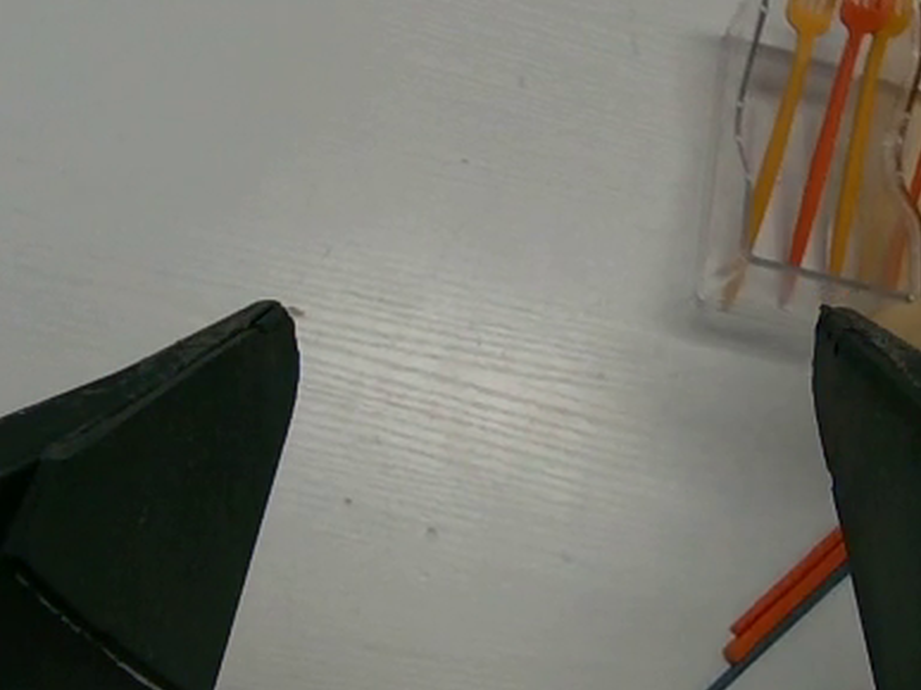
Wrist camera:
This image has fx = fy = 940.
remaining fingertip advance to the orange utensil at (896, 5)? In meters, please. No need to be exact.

Close to 0.28 meters.

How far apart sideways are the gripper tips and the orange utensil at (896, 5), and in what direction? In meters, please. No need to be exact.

That's 0.15 meters right.

